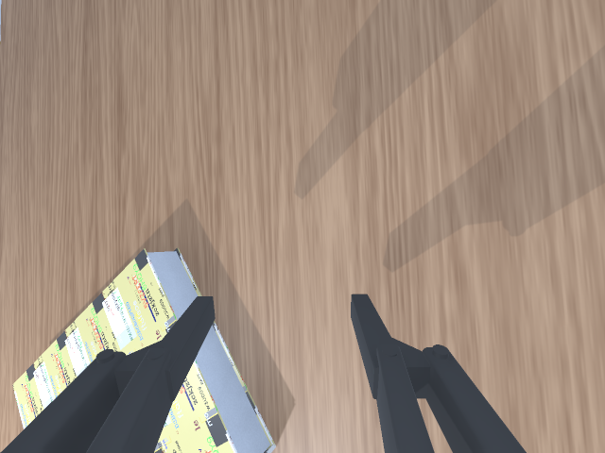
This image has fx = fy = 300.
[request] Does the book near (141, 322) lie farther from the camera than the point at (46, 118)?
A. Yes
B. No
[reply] B.
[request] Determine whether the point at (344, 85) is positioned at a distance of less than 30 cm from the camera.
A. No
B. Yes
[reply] B.
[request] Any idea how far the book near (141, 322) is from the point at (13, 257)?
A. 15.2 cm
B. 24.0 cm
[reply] B.
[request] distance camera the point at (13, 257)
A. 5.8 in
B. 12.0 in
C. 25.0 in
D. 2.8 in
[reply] B.
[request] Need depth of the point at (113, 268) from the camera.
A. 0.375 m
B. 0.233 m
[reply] B.
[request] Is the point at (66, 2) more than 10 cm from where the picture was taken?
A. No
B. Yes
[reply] B.
